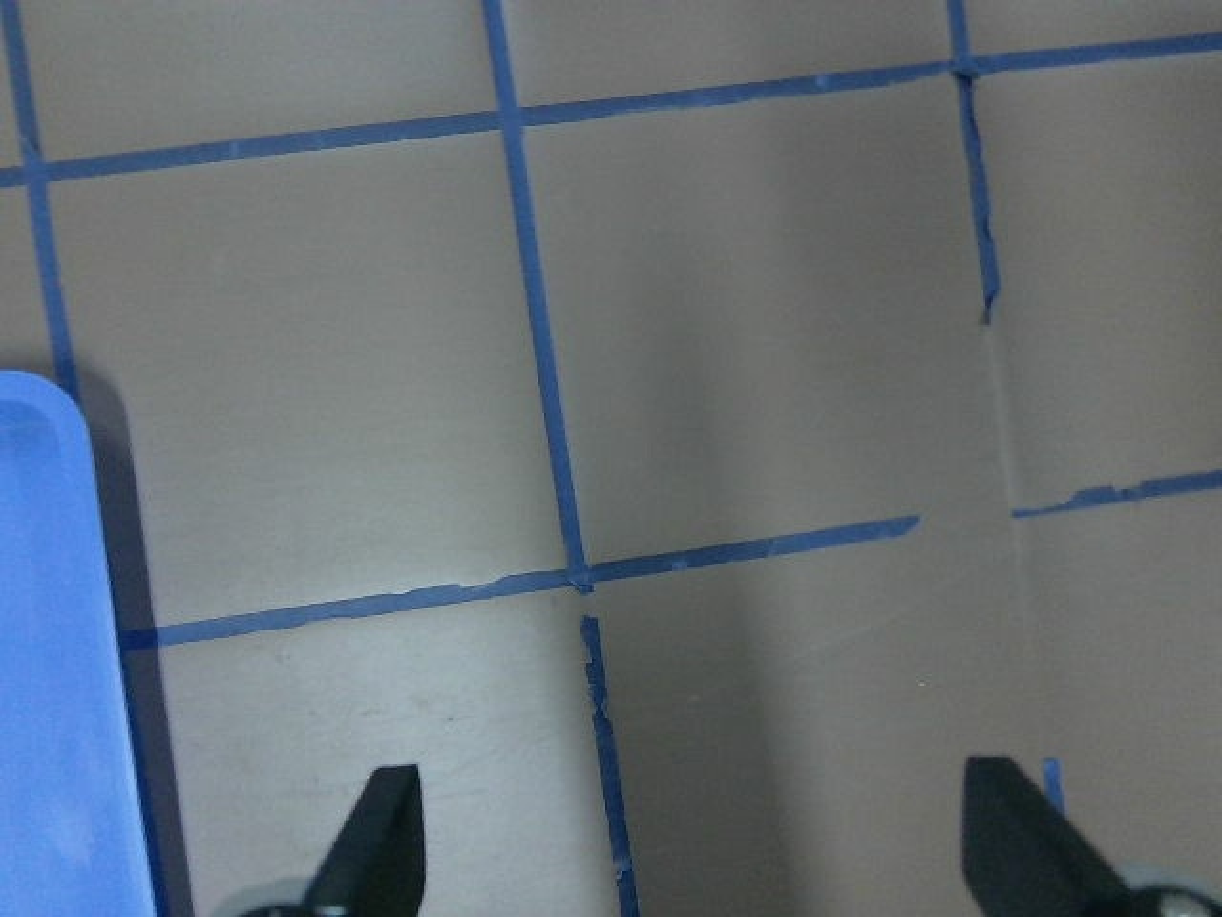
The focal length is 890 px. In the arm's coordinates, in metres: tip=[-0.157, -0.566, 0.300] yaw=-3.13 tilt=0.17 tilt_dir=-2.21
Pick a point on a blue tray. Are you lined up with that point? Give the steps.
Blue tray: at (73, 858)
Going straight down, the gripper lands at: (586, 584)
Error right in the image: about -0.265 m
Error up in the image: about -0.131 m
Image right, in the arm's axes = (cos(yaw), sin(yaw)) = (cos(-3.13), sin(-3.13)) = (-1.000, -0.012)
Image up, in the arm's axes = (-sin(yaw), cos(yaw)) = (0.012, -1.000)
Move = error right * image right + error up * image up = -0.265 * (-1.000, -0.012) + (-0.131) * (0.012, -1.000) = (0.263, 0.134) m
New position = tip + move = (-0.157, -0.566) + (0.263, 0.134) = (0.106, -0.432) m
Distance to move = sqrt(0.263^2 + 0.134^2) = 0.295 m
Lined up (within 0.02 m)? 0.295 >= 0.02, so no
